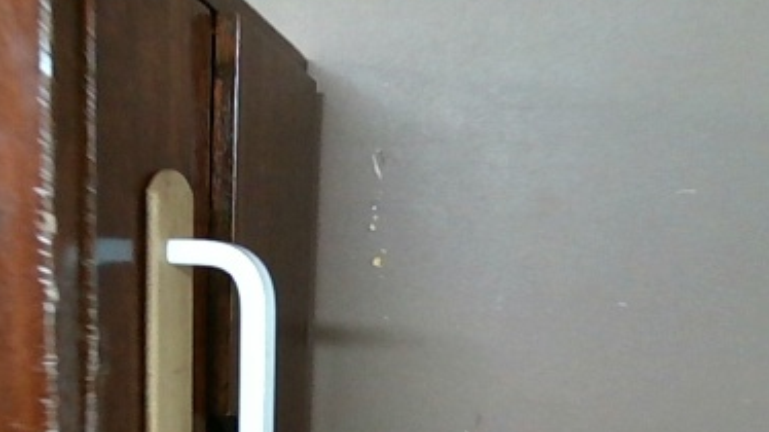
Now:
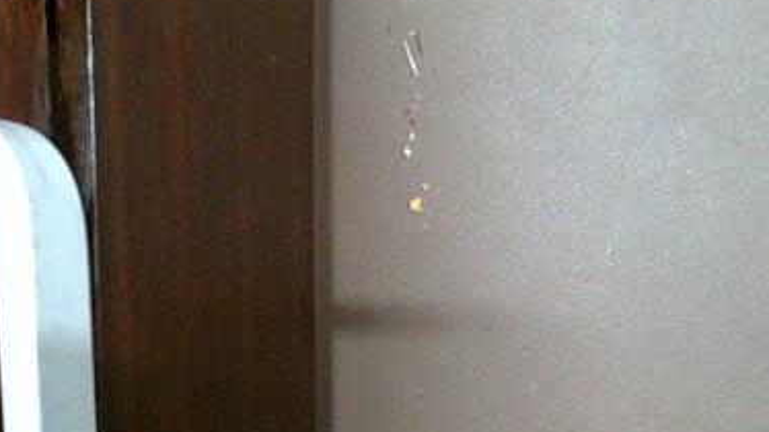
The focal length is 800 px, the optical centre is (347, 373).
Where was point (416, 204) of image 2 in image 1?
[376, 262]
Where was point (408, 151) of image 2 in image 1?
[372, 226]
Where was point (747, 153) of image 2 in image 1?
[580, 247]
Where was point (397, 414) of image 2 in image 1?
[359, 400]
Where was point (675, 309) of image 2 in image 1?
[537, 337]
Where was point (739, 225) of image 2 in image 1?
[574, 288]
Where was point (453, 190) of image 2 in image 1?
[401, 255]
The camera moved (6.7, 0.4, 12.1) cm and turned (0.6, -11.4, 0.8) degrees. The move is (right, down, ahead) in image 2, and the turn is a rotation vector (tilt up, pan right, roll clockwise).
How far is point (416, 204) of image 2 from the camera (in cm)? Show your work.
In image 1: (376, 262)
Lens distortion: small
With the camera's turn undone = (376, 262) rotated by (-0.6, 11.4, -0.8) degrees = (537, 266)
Parallax in x = 537 - 416 = 121 px
Pixels from centre = 537 - 347 = 190 px
Depth = (focal length × move right - pixels from centre × move ahead) / parallax = (800 × 6.7 - 190 × 12.1) / 121 = (5360 - 2299) / 121 = 3061 / 121 = 25.3 cm
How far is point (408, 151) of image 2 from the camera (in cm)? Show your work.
In image 1: (372, 226)
Lens distortion: small
With the camera's turn undone = (372, 226) rotated by (-0.6, 11.4, -0.8) degrees = (532, 229)
Parallax in x = 532 - 408 = 124 px
Pixels from centre = 532 - 347 = 185 px
Depth = (focal length × move right - pixels from centre × move ahead) / parallax = (800 × 6.7 - 185 × 12.1) / 124 = (5360 - 2238.5) / 124 = 3121.5 / 124 = 25.2 cm
